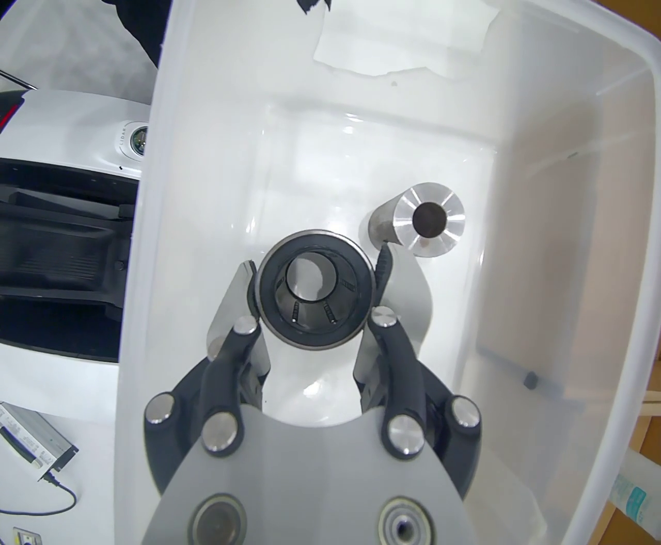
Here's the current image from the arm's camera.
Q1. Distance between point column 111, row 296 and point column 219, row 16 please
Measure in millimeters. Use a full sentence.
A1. The straight-line distance between point column 111, row 296 and point column 219, row 16 is 555 millimeters.

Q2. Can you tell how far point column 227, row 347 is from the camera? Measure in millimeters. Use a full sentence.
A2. The distance from the camera to point column 227, row 347 is 81 millimeters.

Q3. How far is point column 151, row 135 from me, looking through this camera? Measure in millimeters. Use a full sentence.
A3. The distance between the lens and point column 151, row 135 is 74 millimeters.

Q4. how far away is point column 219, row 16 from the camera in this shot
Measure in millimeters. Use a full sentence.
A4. The distance between the lens and point column 219, row 16 is 90 millimeters.

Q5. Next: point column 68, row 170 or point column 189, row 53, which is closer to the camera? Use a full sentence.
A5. For point column 68, row 170 versus point column 189, row 53, closer to the camera is point column 189, row 53.

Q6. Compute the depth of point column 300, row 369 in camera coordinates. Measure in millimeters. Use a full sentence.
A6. The picture puts point column 300, row 369 at a depth of 173 millimeters.

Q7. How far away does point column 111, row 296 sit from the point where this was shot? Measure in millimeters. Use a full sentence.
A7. The estimated depth of point column 111, row 296 from the camera is 470 millimeters.

